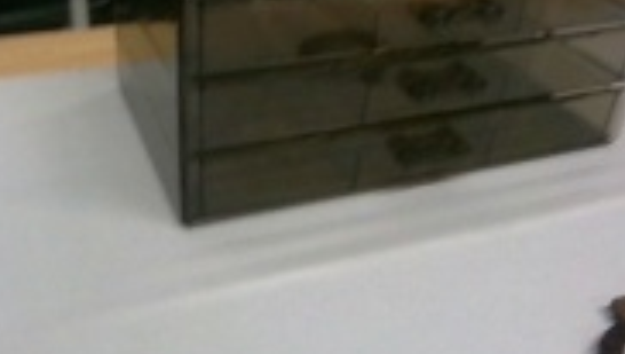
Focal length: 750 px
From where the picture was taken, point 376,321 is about 11.1 inches away.
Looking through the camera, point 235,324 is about 10.8 inches away.
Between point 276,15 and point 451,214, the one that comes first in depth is point 276,15.
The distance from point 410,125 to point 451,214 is 1.8 inches.
